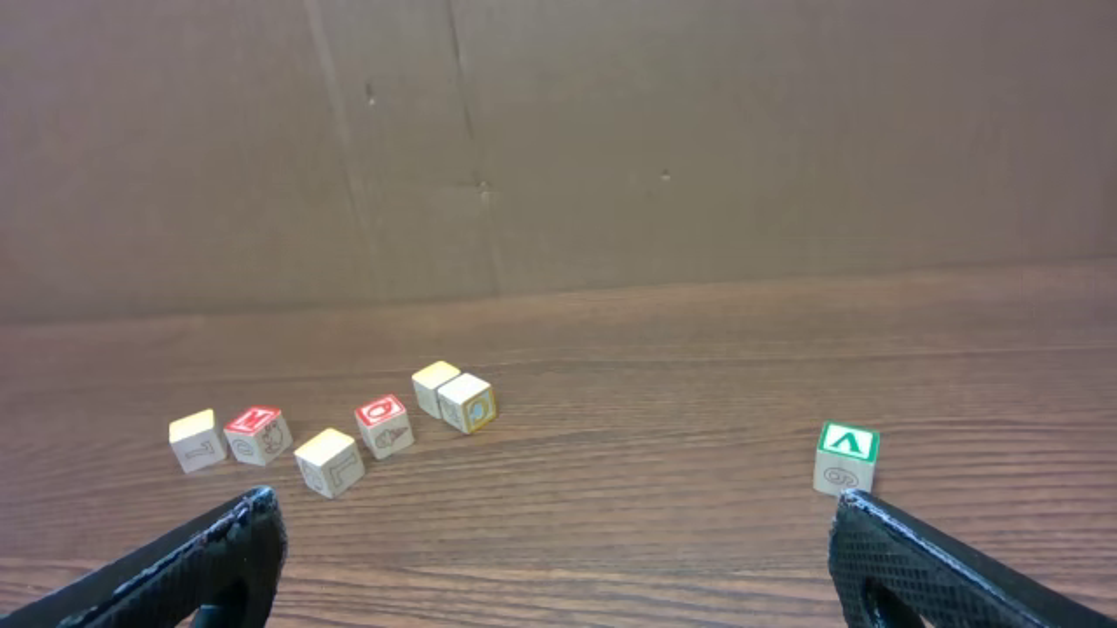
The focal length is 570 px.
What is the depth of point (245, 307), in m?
0.72
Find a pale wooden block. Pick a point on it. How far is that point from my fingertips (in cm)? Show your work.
Where the fingertips would meet: pixel (552, 519), depth: about 9.5 cm
Pale wooden block: pixel (196, 438), depth: about 41.7 cm
Forward = object depth - fingertip depth = 41.7 - 9.5 = 32.2 cm
Right of the fingertips: about -26.5 cm
Down from the fingertips: about 6.0 cm
Total distance = sqrt(forward^2 + right^2 + down^2) = sqrt(32.2^2 + (-26.5)^2 + 6.0^2) = 42.1 cm
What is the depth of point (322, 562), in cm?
33.1
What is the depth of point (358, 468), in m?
0.39
